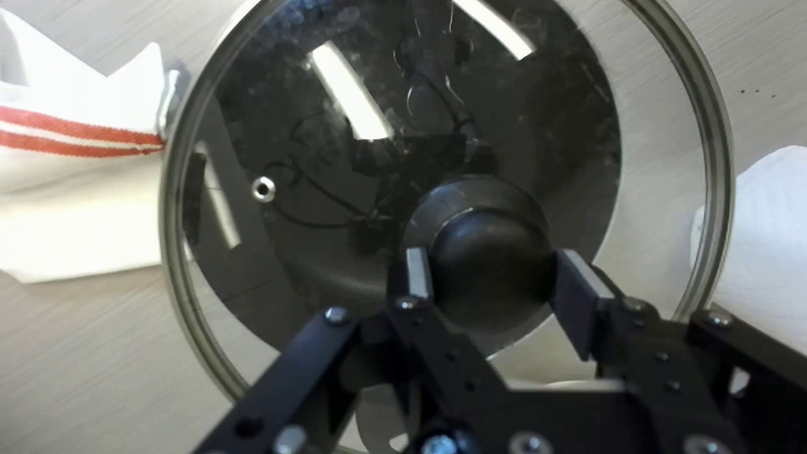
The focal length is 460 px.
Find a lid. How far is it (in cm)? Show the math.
Pixel: (362, 101)
Edges: (162, 214), (725, 114)
Apparent span = √((725 - 162)² + (214 - 114)²) = 572 px
Real span ≈ 23.4 cm
Depth = focal length · real span / apparent span = 460 · 23.4 / 572 = 18.8 cm
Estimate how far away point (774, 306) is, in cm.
31.5
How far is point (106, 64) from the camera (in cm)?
31.2
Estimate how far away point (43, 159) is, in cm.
27.5
